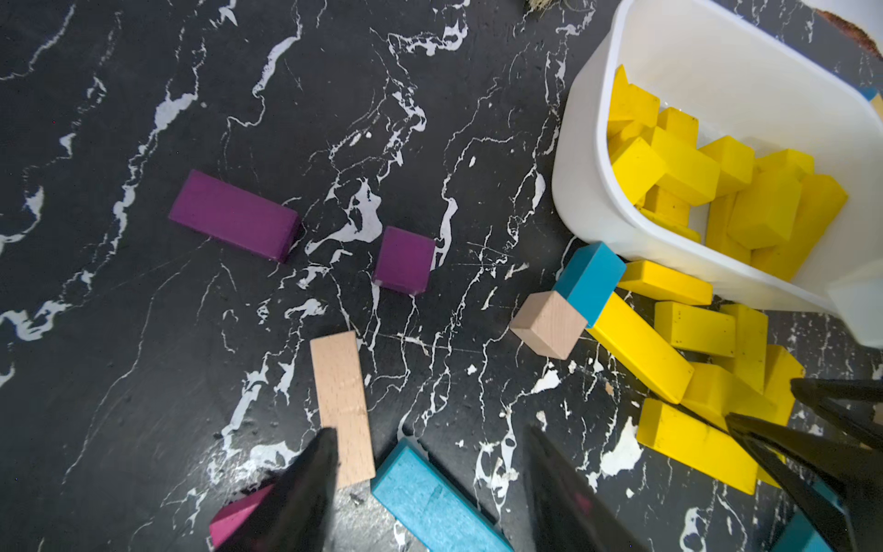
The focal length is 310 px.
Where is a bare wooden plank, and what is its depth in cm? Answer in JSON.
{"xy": [341, 400], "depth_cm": 16.8}
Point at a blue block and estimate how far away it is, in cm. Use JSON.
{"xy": [429, 503], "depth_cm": 17.0}
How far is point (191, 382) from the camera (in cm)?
16.6
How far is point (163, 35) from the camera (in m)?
0.187
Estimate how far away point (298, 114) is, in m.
0.199
